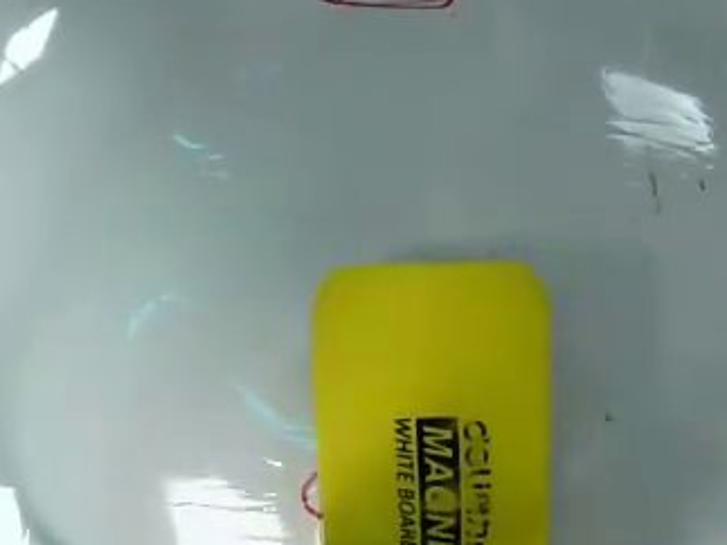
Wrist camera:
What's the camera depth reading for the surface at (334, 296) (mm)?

Looks like 94mm.

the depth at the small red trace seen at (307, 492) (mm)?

About 116mm.

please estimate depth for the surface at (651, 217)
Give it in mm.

It's about 121mm away.

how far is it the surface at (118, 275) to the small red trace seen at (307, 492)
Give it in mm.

roughly 90mm

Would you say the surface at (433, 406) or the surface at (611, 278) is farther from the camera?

The surface at (611, 278), I'd say.

